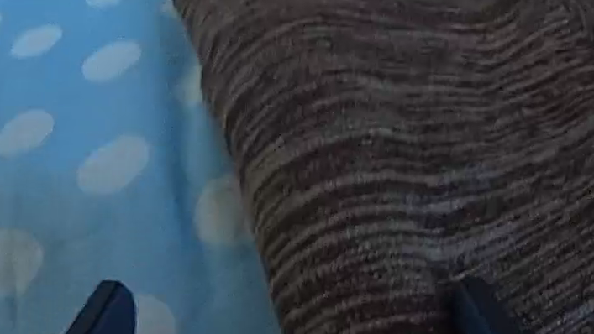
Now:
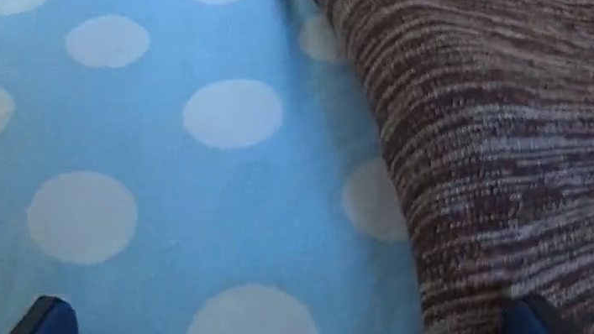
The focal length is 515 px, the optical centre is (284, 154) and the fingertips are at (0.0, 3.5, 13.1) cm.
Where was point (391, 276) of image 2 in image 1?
out of view
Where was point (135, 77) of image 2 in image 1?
[35, 304]
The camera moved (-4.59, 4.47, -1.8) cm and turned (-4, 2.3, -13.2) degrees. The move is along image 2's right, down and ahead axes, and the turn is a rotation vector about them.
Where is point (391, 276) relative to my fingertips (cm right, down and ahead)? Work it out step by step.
Match in image 1: out of view, so can't triangulate
Estimated depth ≈ 13.0 cm
Right of the camera ≈ 2.8 cm
Down from the camera ≈ 3.2 cm
From the fingertips = (right, down, depth) - fingertips = (2.8, 3.2, 13.0) - (0.0, 3.5, 13.1) = (2.8, -0.3, -0.1) cm
Would the fingertips close on that exact spot? maybe
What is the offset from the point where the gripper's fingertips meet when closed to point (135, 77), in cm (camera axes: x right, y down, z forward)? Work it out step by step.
Match in image 1: (35, 304)
Lens distortion: too large to triangulate
Estimated depth ≈ 16.6 cm
Right of the camera ≈ -5.0 cm
Down from the camera ≈ -2.6 cm
From the fingertips = (right, down, depth) - fingertips = (-5.0, -2.6, 16.6) - (0.0, 3.5, 13.1) = (-5.0, -6.1, 3.5) cm
Would the fingertips close on that exact spot? no
